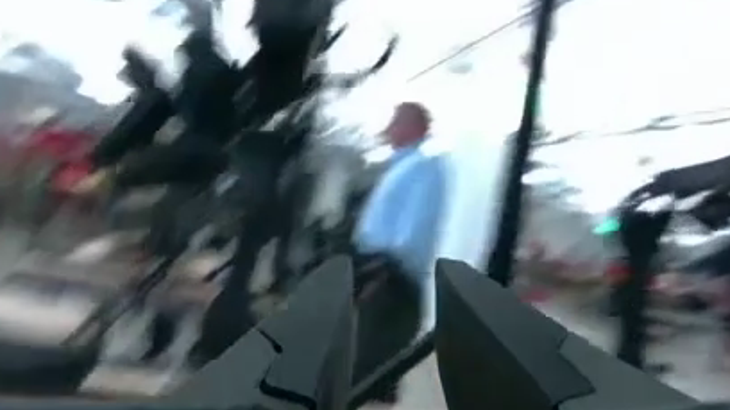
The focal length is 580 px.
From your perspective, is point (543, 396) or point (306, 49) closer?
point (543, 396)

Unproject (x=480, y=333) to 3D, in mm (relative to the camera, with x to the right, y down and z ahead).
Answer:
(15, 17, 78)

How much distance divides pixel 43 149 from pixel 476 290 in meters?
4.342

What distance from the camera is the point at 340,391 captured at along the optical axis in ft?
0.241

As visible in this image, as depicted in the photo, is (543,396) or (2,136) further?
(2,136)

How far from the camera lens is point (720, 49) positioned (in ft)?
10.413

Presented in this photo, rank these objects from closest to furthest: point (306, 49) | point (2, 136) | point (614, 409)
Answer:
point (614, 409) < point (306, 49) < point (2, 136)

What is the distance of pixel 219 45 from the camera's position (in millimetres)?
495

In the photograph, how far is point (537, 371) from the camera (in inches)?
2.57

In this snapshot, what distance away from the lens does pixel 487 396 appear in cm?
7.6

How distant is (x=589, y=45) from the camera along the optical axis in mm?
3261

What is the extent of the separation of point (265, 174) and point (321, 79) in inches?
3.77

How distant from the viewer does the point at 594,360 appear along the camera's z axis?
68mm

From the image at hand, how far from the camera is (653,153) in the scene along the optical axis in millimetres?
3313

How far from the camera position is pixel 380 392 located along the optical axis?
2.704 feet

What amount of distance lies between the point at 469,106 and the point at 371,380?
3.008m

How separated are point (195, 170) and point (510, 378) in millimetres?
464

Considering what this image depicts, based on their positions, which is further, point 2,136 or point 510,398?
point 2,136

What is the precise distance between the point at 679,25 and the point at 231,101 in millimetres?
3378

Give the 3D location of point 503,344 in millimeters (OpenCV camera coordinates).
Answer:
(17, 17, 72)

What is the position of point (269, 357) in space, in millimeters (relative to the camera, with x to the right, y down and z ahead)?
(-11, 18, 68)

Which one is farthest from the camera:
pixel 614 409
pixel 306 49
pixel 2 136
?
pixel 2 136
